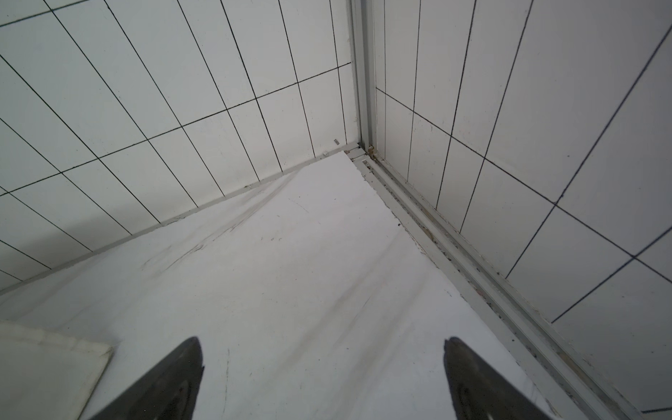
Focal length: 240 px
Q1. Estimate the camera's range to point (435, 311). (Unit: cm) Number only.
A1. 27.3

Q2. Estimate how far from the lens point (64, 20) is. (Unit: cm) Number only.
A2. 26.9

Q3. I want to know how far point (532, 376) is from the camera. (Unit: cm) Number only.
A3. 23.8

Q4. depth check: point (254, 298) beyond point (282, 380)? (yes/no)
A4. Yes

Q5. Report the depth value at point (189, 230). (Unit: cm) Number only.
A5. 42.3

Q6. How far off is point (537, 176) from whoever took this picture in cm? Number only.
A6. 24.9

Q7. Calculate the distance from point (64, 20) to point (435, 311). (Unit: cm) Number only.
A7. 53.1

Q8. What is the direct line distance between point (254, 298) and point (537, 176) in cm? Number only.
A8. 34.2

